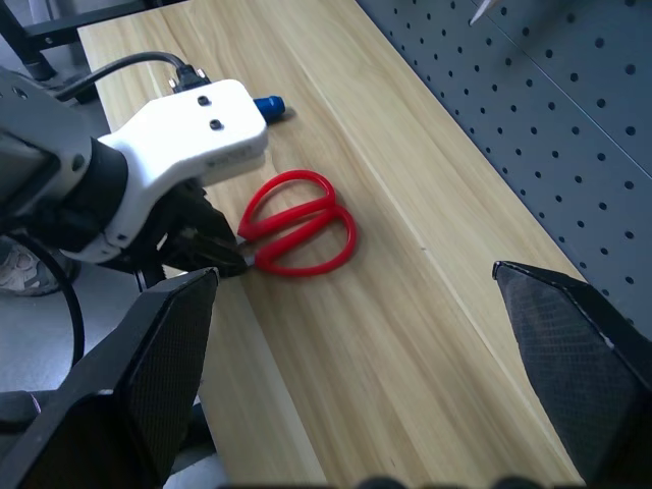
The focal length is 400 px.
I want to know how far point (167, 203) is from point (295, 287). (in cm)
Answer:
Straight line: 12.2 centimetres.
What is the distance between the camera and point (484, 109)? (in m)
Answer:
It's about 0.338 metres away.
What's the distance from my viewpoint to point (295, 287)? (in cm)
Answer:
29.2 centimetres from the camera.
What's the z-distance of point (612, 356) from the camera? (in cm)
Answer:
Roughly 6.3 centimetres.
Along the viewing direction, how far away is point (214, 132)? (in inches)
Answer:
I'd say 7.5 inches.
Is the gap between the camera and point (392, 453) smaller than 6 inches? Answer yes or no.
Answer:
no
